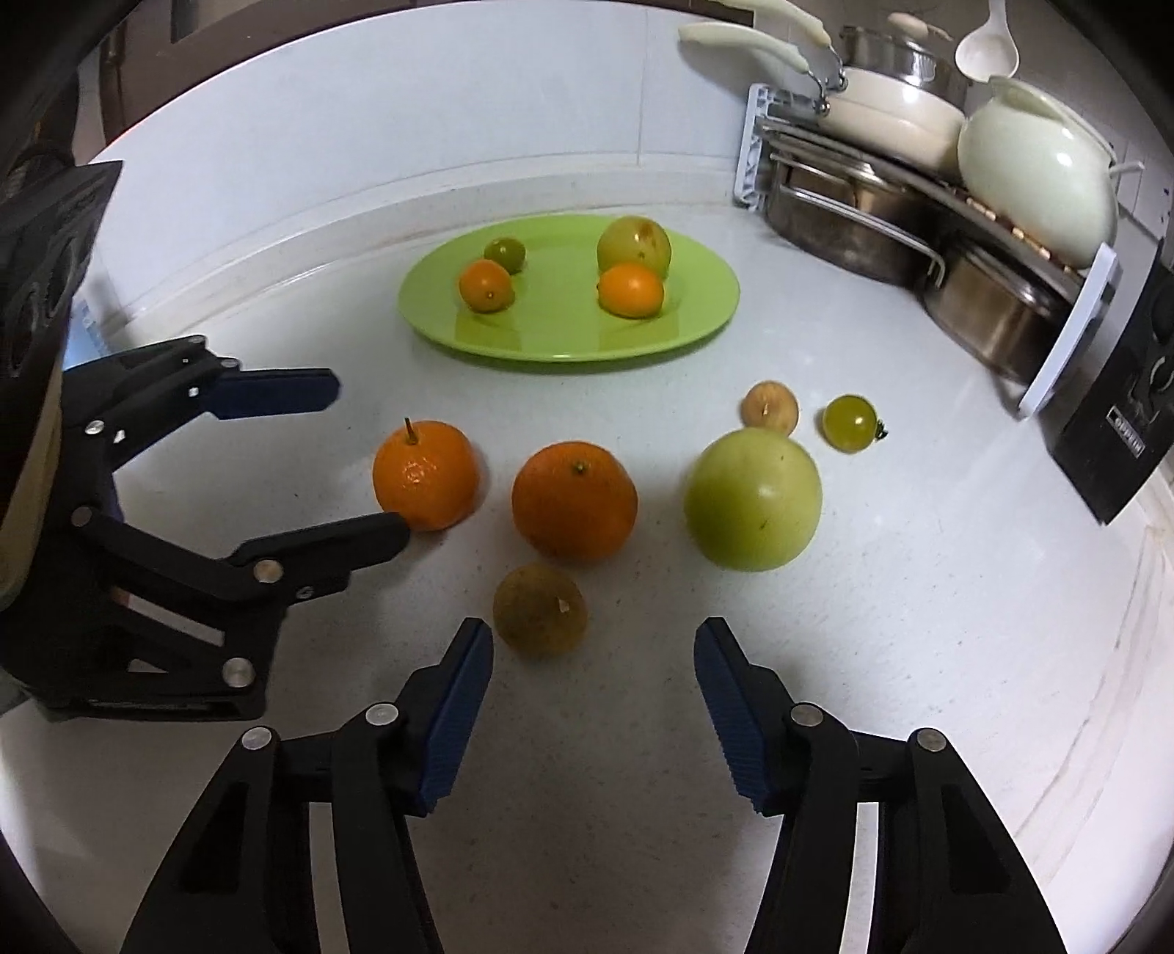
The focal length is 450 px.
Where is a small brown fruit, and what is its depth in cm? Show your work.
Pixel: (539, 609)
Endpoints: (516, 568), (560, 656)
Span in the image = √((560 − 516)² + (656 − 568)²) = 98 px
Real span ≈ 2.9 cm
Distance from the camera = focal length × real span / span in the image = 450 × 2.9 / 98 = 13.3 cm
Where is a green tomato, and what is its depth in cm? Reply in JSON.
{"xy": [849, 422], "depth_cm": 18.3}
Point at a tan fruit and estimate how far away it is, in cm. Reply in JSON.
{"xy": [770, 406], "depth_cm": 18.2}
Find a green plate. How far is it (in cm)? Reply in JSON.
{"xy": [682, 323], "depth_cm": 22.8}
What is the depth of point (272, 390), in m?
0.134
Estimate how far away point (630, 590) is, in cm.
15.3
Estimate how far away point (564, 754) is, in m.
0.120
